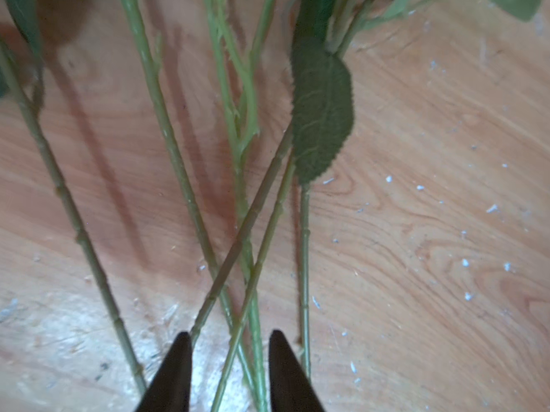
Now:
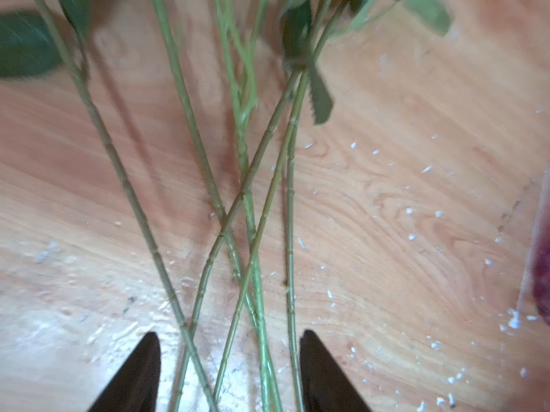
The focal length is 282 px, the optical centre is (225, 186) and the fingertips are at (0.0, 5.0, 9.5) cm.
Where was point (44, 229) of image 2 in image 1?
[5, 283]
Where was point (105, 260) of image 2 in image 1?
[73, 319]
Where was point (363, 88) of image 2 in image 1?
[405, 104]
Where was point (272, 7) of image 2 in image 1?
[281, 2]
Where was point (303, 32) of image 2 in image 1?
[326, 25]
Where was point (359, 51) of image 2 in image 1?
[400, 56]
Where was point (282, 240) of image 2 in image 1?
[292, 300]
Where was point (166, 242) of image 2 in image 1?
[145, 301]
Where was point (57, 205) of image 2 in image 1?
[19, 257]
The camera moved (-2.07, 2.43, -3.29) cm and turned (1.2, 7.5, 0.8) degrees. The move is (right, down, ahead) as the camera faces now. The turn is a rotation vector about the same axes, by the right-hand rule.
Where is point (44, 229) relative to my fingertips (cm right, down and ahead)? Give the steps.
Same point in image 1: (5, 283)
Lens distortion: small
Without the rotation = (5, 283) rotated by (-1.2, -7.5, -0.8) degrees = (-62, 306)
Disparity in x = -62 − 44 = -106 px
Pixels from centre = -62 − 225 = -287 px
Depth = (focal length × move right − pixels from centre × move ahead) ÷ disparity = (282 × (-2.07) − (-287) × (-3.29)) ÷ (-106) = (-583.74 − 944.23) ÷ (-106) = -1527.97 ÷ (-106) = 14.4 cm
Right of the camera = (x − centre x) × depth ÷ focal length = (44 − 225) × 14.4 ÷ 282 = -9.2 cm
Down from the camera = (y − centre y) × depth ÷ focal length = (229 − 186) × 14.4 ÷ 282 = 2.2 cm
Offset = (right, down, depth) − fingertips = (-9.2, 2.2, 14.4) − (0.0, 5.0, 9.5) = (-9.2, -2.8, 4.9) cm
Would closing now pinch that exact spot? no
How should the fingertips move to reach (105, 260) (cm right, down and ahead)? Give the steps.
Same point in image 1: (73, 319)
Lens distortion: small
Without the rotation = (73, 319) rotated by (-1.2, -7.5, -0.8) degrees = (22, 341)
Disparity in x = 22 − 105 = -83 px
Pixels from centre = 22 − 225 = -203 px
Depth = (focal length × move right − pixels from centre × move ahead) ÷ disparity = (282 × (-2.07) − (-203) × (-3.29)) ÷ (-83) = (-583.74 − 667.87) ÷ (-83) = -1251.61 ÷ (-83) = 15.1 cm
Right of the camera ≈ -6.5 cm
Down from the camera ≈ 3.7 cm
Offset = (right, down, depth) − fingertips = (-6.5, 3.7, 15.1) − (0.0, 5.0, 9.5) = (-6.5, -1.3, 5.6) cm
Would closing now pinch that exact spot? no
